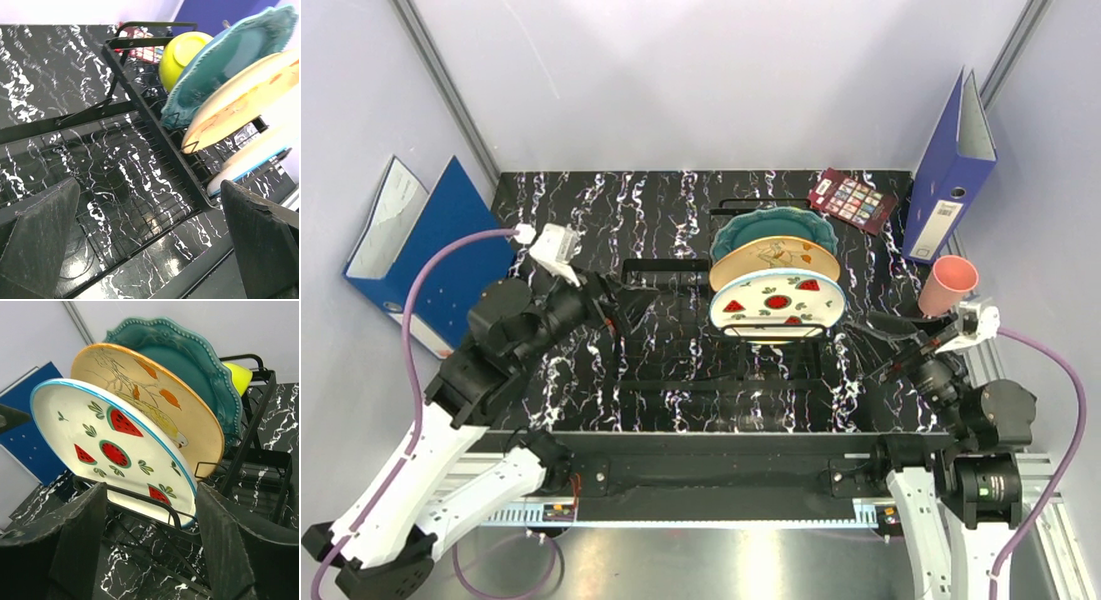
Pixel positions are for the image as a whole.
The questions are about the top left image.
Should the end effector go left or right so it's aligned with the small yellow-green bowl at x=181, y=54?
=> Right
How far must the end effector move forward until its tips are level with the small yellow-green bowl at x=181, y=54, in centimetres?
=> 25.6cm
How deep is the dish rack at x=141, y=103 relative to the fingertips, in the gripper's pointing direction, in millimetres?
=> 158mm
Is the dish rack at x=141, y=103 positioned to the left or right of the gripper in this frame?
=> Left
